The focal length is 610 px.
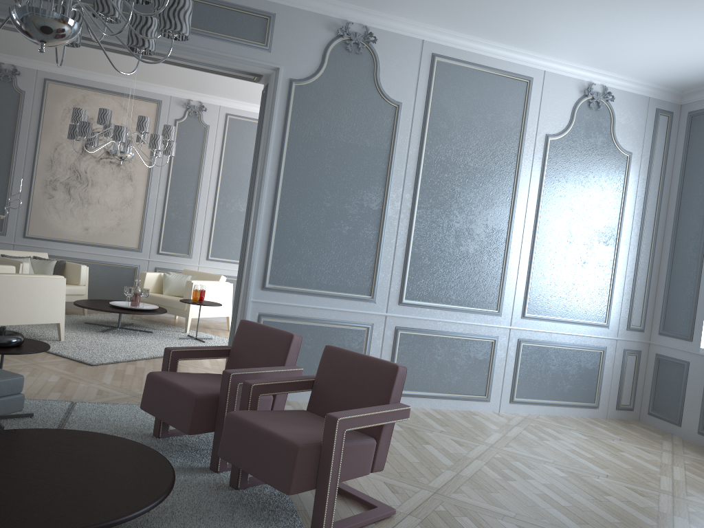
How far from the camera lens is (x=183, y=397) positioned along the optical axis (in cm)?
273

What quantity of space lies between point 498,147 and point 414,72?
2.80ft

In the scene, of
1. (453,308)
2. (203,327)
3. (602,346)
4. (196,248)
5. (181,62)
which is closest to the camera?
(181,62)

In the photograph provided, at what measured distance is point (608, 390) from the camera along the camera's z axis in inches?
197

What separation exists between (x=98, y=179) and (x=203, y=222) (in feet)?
4.24

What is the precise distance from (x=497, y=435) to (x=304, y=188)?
2.10 metres

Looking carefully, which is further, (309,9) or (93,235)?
(93,235)

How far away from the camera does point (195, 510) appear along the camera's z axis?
2.33 metres

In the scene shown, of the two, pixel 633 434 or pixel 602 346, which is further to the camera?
pixel 602 346

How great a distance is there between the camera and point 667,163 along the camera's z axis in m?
5.07

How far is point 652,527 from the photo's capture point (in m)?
2.80

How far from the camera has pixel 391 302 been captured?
173 inches

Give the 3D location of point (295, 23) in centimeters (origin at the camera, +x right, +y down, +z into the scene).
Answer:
(-38, -155, 412)

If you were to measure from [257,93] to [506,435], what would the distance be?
4.73 m

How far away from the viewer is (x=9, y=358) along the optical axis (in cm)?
434

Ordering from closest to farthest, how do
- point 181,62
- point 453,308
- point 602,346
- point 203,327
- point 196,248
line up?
point 181,62 → point 453,308 → point 602,346 → point 203,327 → point 196,248

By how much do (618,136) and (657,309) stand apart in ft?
4.82

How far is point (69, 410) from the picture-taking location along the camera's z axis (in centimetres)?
335

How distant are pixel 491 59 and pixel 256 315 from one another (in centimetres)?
255

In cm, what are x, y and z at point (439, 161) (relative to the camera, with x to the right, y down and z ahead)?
(64, -67, 447)

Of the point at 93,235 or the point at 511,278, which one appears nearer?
the point at 511,278

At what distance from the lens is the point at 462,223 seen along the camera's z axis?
14.9ft

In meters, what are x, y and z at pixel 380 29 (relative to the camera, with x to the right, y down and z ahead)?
(0.20, -1.58, 4.30)
